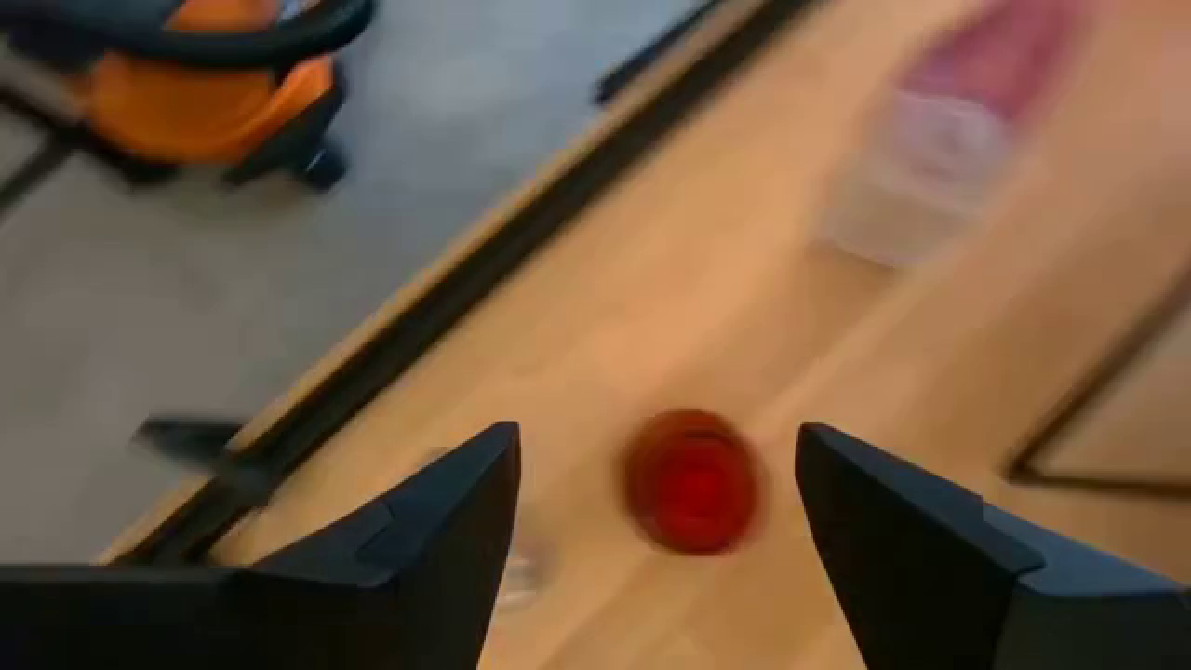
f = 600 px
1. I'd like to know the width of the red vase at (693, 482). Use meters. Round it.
0.07 meters
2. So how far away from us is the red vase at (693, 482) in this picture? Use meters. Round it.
0.28 meters
